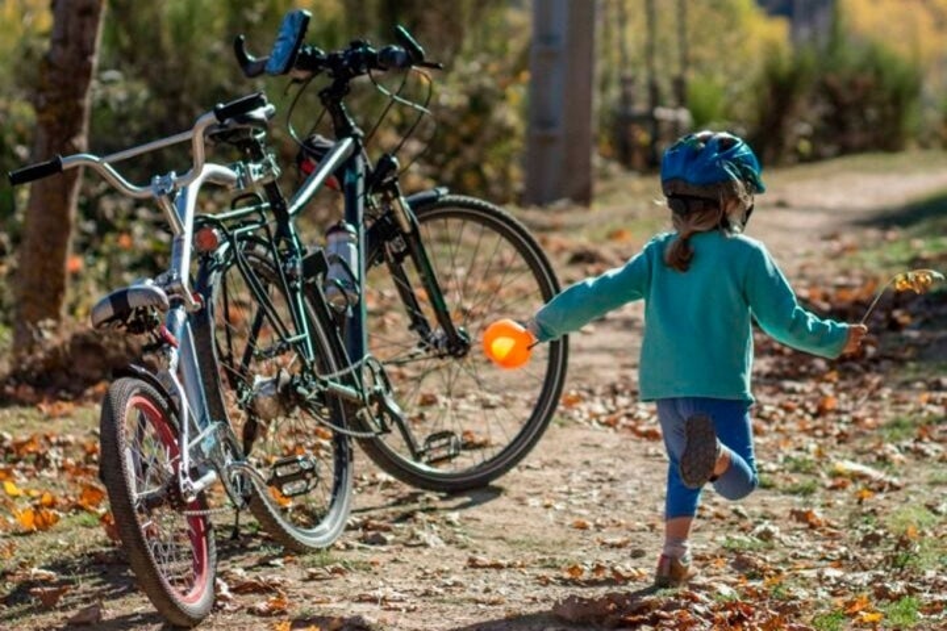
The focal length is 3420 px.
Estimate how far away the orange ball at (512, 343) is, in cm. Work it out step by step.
Opposite edges: (482, 341), (536, 341)
Physical size: about 14.7 cm
Apparent size = 536 - 482 = 54 px
Distance = focal length * physical size / apparent size = 3420 * 14.7 / 54 = 931.0 cm
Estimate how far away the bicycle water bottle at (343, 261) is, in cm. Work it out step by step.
Opposite edges: (342, 221), (341, 312)
Physical size: about 28.6 cm
Apparent size = sqrt((342 - 341)^2 + (312 - 221)^2) = 91 px
Distance = focal length * physical size / apparent size = 3420 * 28.6 / 91 = 1074.9 cm
